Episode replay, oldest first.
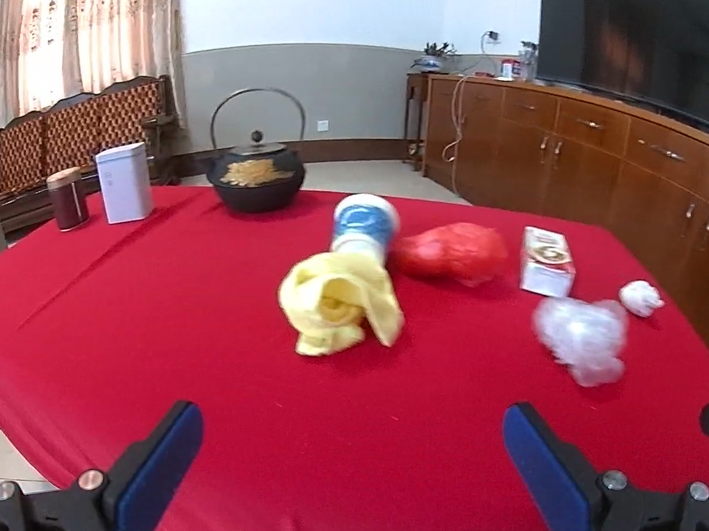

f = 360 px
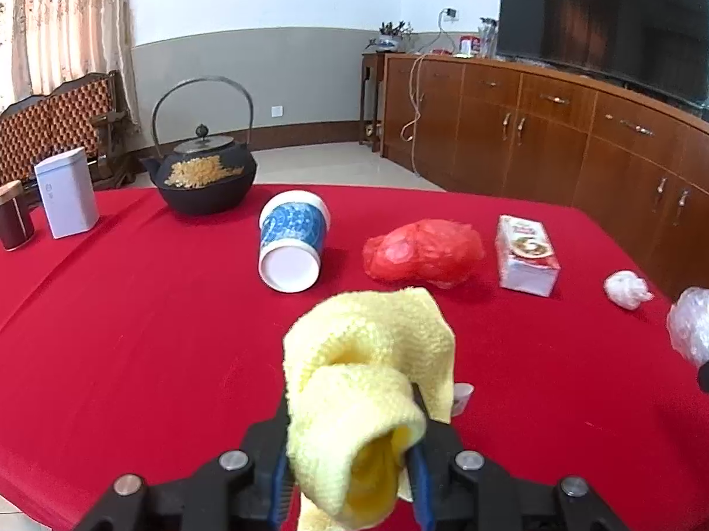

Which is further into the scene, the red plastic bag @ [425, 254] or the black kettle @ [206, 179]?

the black kettle

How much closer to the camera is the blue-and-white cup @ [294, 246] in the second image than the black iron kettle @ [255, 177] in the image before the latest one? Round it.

18 centimetres

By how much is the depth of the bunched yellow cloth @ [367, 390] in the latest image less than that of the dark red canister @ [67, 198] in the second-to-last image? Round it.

38 centimetres

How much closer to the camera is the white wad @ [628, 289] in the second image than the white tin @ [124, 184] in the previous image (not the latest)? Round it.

18 centimetres

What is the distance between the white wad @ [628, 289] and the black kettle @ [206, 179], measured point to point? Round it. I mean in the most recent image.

51 centimetres

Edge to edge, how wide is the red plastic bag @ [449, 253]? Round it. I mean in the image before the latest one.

6 centimetres

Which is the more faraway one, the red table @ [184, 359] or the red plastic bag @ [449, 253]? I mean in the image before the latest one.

the red plastic bag

